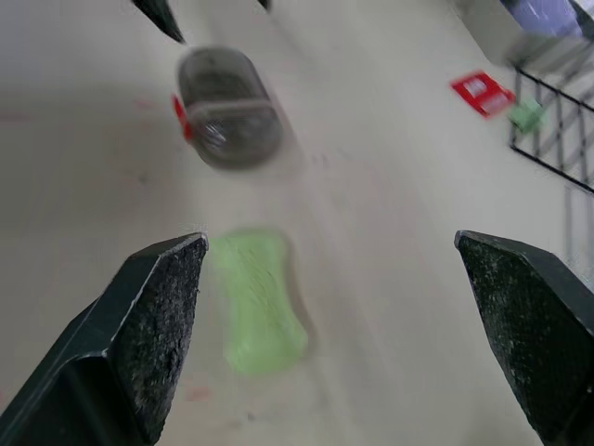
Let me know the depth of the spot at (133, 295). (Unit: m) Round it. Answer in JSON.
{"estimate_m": 0.06}
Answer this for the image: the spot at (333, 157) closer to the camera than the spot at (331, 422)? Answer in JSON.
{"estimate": false}
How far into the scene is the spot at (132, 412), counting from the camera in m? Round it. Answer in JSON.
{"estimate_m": 0.06}
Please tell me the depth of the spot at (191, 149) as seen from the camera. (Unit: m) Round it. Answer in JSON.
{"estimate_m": 0.29}
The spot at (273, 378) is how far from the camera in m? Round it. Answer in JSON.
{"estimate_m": 0.22}
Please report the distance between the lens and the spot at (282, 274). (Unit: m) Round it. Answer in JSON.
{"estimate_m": 0.25}
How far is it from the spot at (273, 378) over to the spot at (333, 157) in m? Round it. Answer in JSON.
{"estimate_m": 0.19}
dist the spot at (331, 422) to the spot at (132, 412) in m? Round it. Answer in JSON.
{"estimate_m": 0.18}
